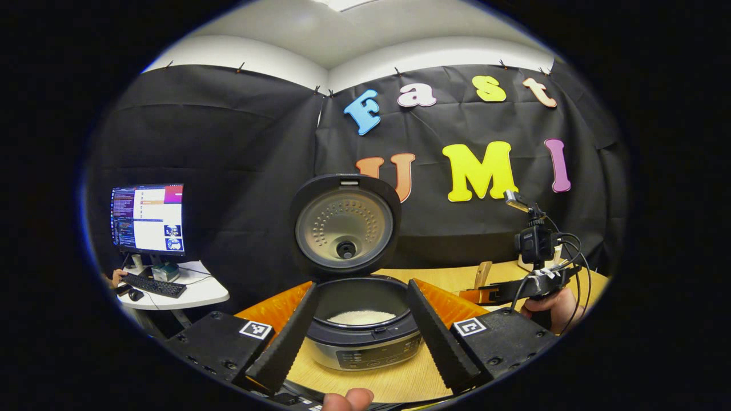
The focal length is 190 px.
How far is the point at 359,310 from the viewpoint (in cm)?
34.8

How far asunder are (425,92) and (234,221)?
123.2 cm

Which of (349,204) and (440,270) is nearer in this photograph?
(349,204)

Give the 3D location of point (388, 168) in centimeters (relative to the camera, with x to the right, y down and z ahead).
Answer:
(11.8, -21.6, 86.3)

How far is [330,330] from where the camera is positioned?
0.184 meters

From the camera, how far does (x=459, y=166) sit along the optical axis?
0.690 meters

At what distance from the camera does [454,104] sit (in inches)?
26.84

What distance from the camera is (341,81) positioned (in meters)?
1.430

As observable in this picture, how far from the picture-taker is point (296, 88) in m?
0.894

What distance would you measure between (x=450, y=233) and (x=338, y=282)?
56.5 centimetres

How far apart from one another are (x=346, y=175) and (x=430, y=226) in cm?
58.6

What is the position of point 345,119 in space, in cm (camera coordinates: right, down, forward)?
(-11.4, -62.2, 100.4)

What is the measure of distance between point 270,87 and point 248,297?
1353 millimetres

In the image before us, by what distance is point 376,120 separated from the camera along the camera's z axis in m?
0.900

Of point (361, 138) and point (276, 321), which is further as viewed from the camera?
point (361, 138)

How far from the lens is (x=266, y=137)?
80.1 centimetres

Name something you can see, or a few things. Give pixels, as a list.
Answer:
- monitor [148,220]
- wooden spoon [482,275]
- rice cooker [371,348]

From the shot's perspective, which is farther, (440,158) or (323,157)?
(323,157)
